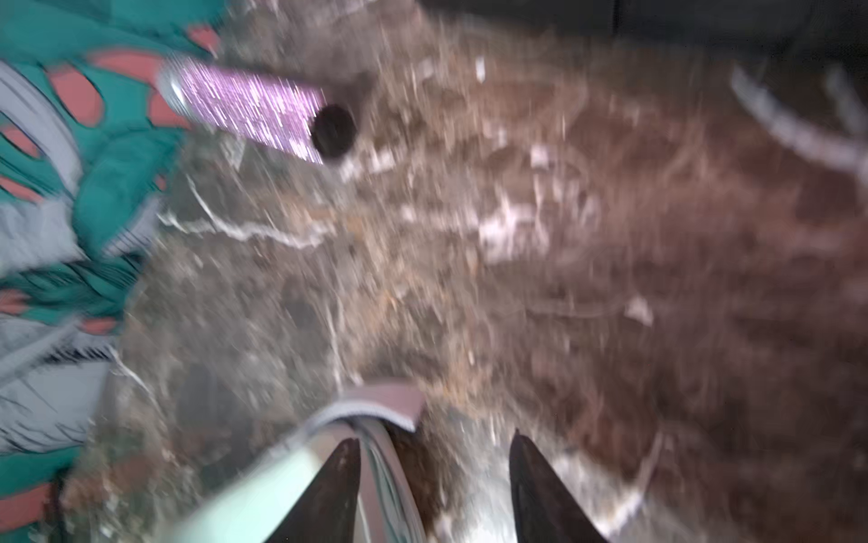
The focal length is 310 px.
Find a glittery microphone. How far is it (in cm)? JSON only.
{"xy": [281, 111], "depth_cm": 19.2}
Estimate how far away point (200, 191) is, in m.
0.308
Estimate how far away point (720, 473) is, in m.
0.099
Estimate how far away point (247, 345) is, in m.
0.232
